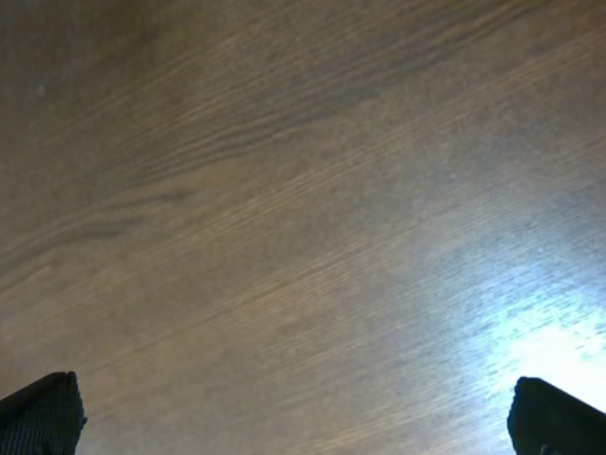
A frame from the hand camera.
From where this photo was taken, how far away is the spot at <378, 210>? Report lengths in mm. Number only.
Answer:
270
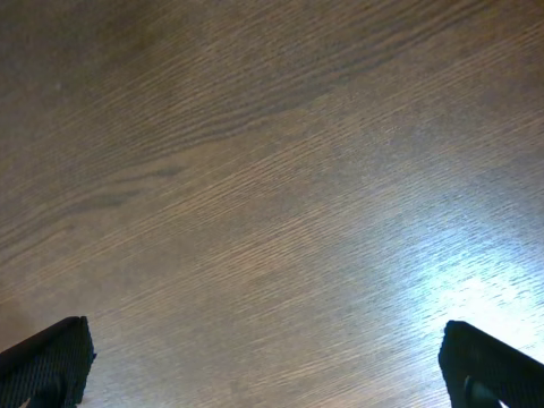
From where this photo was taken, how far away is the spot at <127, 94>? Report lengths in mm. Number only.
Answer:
264
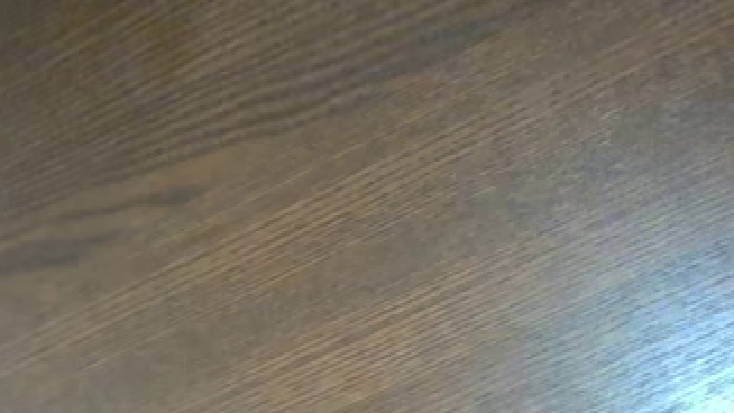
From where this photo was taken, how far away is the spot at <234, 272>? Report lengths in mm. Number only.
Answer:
277
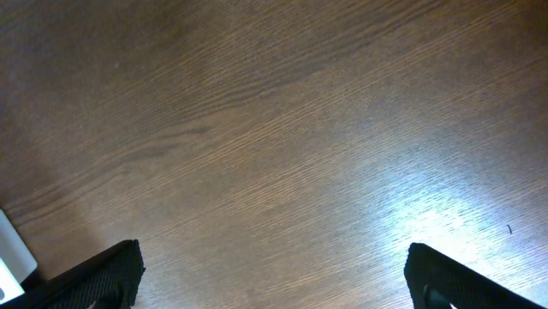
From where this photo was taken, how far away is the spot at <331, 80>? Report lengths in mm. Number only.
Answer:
258
